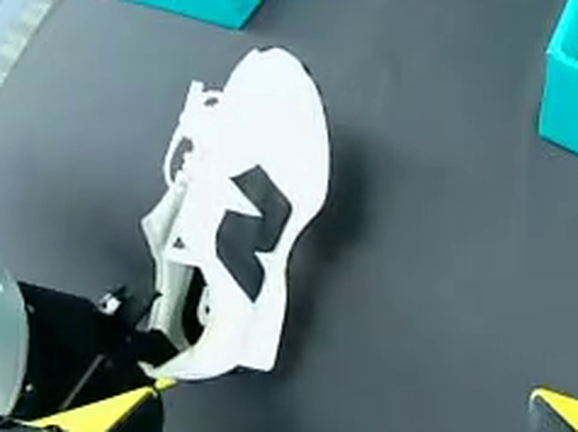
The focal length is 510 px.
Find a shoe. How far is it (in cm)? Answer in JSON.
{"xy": [246, 168], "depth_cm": 39.4}
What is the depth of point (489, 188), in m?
0.479
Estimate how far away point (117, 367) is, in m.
0.261
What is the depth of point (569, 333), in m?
0.418
